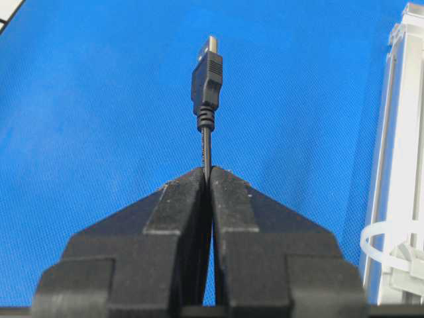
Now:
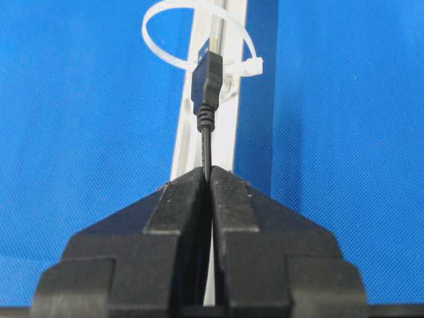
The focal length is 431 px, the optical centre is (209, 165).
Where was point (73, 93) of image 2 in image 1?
hidden
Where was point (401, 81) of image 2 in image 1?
out of view
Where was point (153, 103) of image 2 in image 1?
hidden
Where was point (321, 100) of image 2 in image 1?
out of view
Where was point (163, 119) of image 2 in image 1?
hidden
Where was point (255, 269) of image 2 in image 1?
on the gripper
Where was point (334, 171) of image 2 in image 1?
out of view
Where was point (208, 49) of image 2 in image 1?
moved
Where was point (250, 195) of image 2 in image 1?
on the gripper
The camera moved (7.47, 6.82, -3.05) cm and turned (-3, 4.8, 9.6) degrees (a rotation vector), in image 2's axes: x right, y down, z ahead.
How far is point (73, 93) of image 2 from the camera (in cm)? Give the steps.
In image 1: hidden, so can't triangulate
Depth ≈ 24.5 cm
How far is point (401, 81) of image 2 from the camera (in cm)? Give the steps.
In image 1: out of view, so can't triangulate
Depth ≈ 25.7 cm
